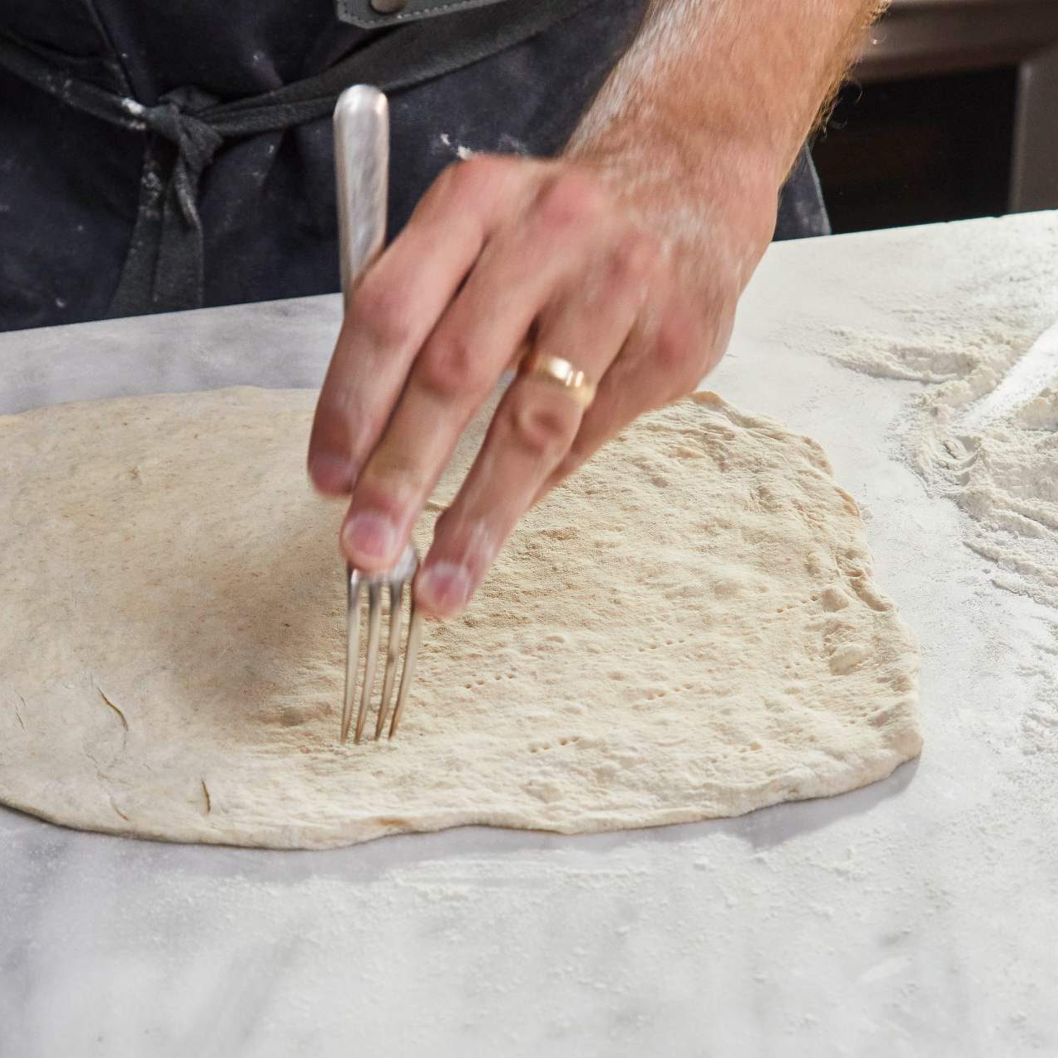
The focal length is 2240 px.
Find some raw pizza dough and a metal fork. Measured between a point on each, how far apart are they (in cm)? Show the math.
Raw pizza dough: at (521, 706), depth ≈ 70.0 cm
Metal fork: at (354, 260), depth ≈ 62.9 cm
Difference across the image ≈ 14.1 cm
Depth difference = 70.0 - 62.9 = 7.1 cm
Straight-line distance = √(difference across the image² + depth difference²) = √(14.1² + 7.1²) = 15.8 cm
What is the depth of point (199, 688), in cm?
71.1
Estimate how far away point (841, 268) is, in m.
0.970
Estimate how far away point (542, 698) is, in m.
0.703
